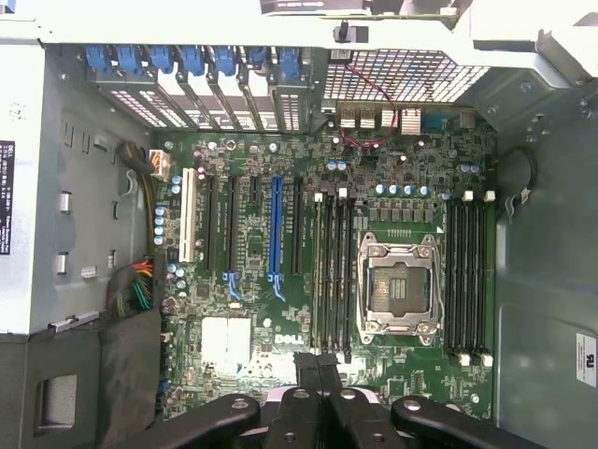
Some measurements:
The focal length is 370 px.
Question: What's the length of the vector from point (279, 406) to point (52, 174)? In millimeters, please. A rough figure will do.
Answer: Straight line: 204 mm.

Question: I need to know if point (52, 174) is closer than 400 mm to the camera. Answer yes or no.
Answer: yes

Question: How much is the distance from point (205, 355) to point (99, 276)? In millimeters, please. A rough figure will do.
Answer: It's about 120 mm.

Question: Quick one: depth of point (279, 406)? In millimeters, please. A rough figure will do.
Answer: The camera is 94 mm from point (279, 406).

